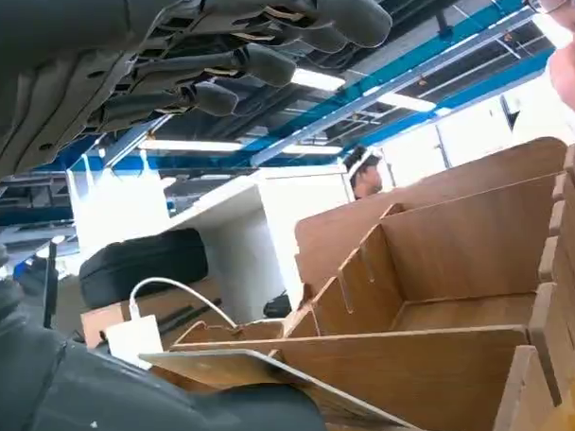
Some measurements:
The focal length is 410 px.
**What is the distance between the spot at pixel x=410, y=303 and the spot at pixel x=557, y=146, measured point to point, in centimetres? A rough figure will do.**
11 cm

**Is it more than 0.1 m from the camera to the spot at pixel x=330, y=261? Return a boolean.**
true

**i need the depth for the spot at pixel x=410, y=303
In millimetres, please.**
224 mm

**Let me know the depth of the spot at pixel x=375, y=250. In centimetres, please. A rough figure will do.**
22 cm

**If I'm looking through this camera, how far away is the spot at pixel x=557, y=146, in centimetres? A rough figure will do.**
18 cm

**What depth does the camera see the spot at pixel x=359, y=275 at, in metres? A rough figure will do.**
0.20 m

